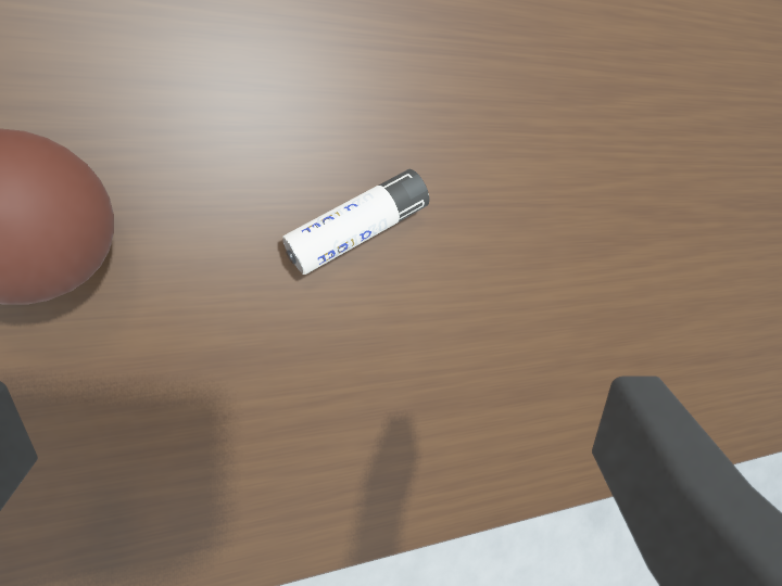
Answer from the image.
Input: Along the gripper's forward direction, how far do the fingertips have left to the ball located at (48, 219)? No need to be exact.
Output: To be level with the ball located at (48, 219), the gripper must still advance 4 centimetres.
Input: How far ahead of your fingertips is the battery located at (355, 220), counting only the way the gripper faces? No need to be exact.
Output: Looking down the gripper's axis, the fingertips are behind the battery located at (355, 220) by 9 centimetres.
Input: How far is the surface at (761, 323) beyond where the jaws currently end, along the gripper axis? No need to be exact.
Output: The along-axis distance from the fingertips to the surface at (761, 323) works out to 14 centimetres.
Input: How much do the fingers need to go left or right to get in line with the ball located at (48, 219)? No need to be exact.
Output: Laterally, the ball located at (48, 219) lies away from the gripper tips by 6 centimetres left.
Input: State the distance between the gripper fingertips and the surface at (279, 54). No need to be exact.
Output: The gap from the gripper tips to the surface at (279, 54) is around 13 centimetres.
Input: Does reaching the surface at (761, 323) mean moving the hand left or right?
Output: The surface at (761, 323) lies to the gripper's right.
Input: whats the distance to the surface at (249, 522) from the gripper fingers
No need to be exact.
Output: Measured from the fingertips, the surface at (249, 522) is 11 centimetres away.
